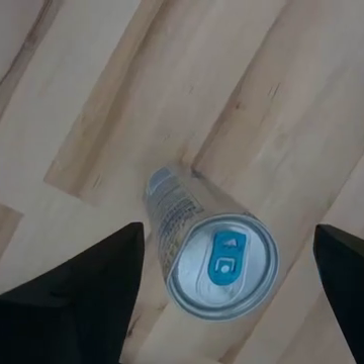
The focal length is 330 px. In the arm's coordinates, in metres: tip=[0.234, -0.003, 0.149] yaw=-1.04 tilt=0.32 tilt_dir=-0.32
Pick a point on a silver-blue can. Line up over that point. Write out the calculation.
Silver-blue can: pixel (210, 254)
Going straight down, the gripper lands at: (214, 220)
Gap right in the image ≈ -0.001 m
Gap up in the image ≈ -0.014 m
Image right, in the arm's axes = (cos(yaw), sin(yaw)) = (cos(-1.04), sin(-1.04)) = (0.506, -0.862)
Image up, in the arm's axes = (-sin(yaw), cos(yaw)) = (0.862, 0.506)
Move = gap right × image right + gap up × image up = -0.001 × (0.506, -0.862) + (-0.014) × (0.862, 0.506) = (-0.013, -0.006) m
Target = tip + move = (0.234, -0.003) + (-0.013, -0.006) = (0.221, -0.009) m
Distance to move = √((-0.013)² + (-0.006)²) = 0.014 m
Already lined up (within 0.02 m)? 0.014 < 0.02, so yes
